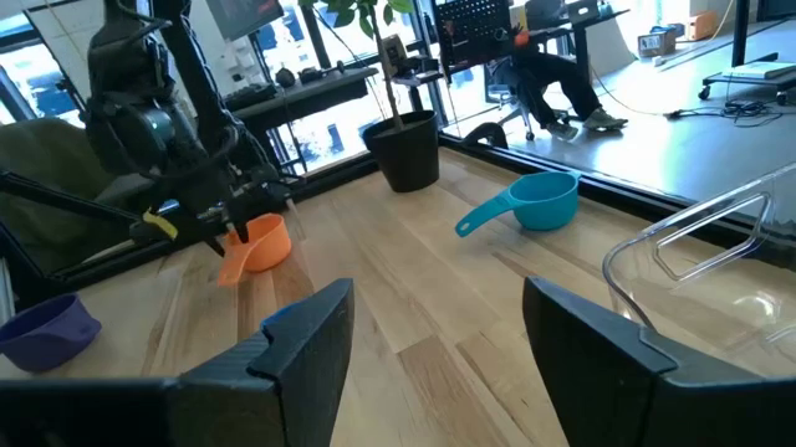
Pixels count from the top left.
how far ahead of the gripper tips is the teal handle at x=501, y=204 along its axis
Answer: 30.4 cm
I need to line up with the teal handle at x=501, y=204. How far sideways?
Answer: 8.9 cm to the right
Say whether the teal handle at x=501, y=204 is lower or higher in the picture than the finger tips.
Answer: higher
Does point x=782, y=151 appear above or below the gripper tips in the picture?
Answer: above
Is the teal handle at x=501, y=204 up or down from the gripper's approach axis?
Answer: down
